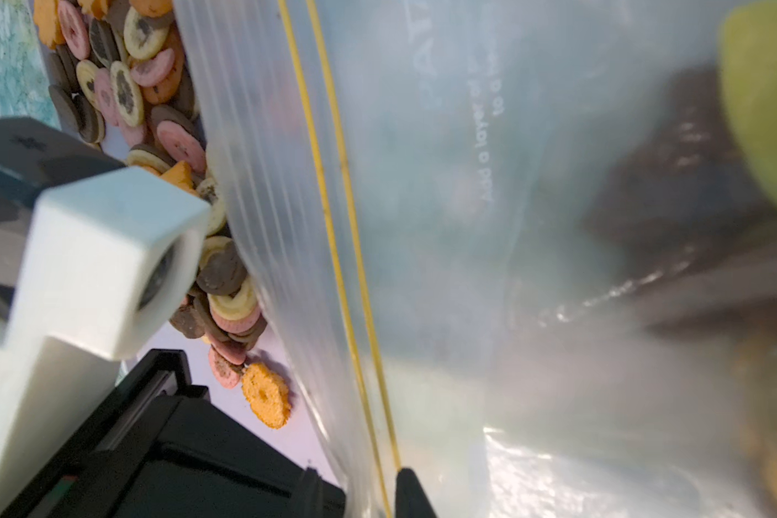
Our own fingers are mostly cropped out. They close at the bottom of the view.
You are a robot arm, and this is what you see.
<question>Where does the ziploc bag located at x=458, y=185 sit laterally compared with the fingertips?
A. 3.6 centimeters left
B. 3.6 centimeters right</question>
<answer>B. 3.6 centimeters right</answer>
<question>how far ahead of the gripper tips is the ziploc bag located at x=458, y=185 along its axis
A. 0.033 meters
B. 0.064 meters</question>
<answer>B. 0.064 meters</answer>
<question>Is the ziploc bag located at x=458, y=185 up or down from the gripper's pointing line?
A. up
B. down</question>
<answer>A. up</answer>
